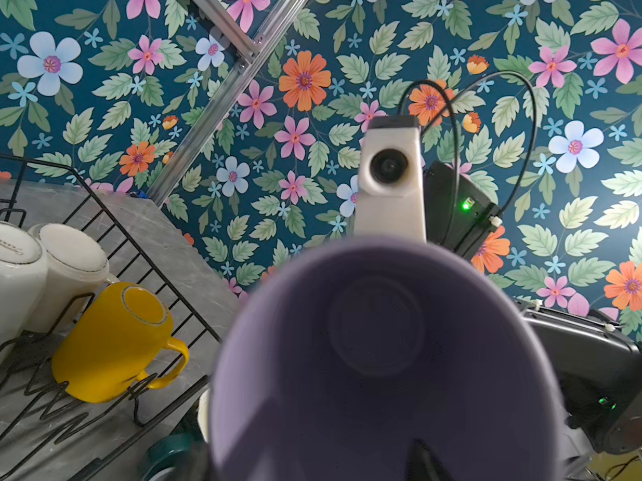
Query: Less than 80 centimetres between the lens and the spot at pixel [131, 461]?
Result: Yes
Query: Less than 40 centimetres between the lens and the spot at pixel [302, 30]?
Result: No
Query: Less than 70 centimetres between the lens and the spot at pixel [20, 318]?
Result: Yes
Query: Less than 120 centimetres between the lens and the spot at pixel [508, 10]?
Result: Yes
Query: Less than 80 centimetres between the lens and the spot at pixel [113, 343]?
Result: Yes
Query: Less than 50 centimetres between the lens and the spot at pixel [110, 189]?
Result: No
